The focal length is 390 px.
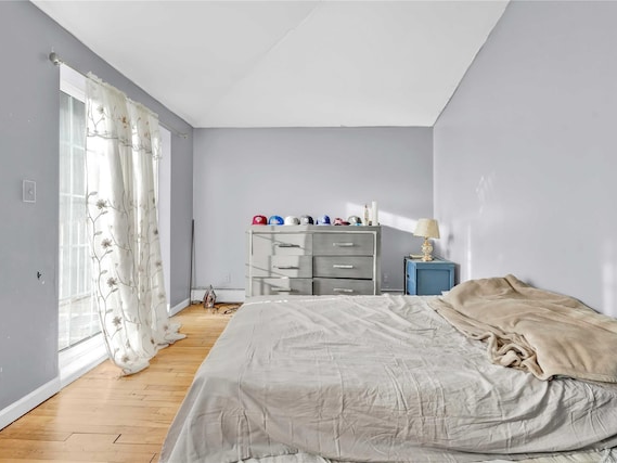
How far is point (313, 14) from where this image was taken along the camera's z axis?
3.19m

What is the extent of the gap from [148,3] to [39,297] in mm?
1880

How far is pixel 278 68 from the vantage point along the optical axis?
3.85 metres

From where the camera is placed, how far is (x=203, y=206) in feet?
16.0

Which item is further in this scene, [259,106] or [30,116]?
[259,106]

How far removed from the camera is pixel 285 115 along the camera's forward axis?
4545mm

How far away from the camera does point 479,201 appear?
3.24 meters

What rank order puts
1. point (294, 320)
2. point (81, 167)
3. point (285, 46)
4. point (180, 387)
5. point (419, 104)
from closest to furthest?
point (294, 320), point (180, 387), point (81, 167), point (285, 46), point (419, 104)

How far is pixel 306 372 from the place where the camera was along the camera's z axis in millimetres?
1331

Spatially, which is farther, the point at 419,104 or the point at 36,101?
the point at 419,104

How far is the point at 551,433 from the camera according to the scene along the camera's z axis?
1235 mm

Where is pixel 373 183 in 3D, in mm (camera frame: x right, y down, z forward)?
(795, -584, 4768)

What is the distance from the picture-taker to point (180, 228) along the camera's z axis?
4513 millimetres

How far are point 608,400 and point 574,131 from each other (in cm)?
134

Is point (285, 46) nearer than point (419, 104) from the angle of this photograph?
Yes

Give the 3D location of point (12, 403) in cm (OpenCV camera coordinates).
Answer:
(-155, 90, 202)

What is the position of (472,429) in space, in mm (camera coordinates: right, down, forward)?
(506, 614, 1207)

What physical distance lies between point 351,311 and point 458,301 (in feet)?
1.94

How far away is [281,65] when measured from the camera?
3.80 m

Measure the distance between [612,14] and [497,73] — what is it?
1247 mm

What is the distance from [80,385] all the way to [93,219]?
1.08 metres

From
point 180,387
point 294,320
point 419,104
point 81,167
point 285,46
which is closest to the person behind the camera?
point 294,320

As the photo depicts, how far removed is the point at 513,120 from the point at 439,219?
1.97m
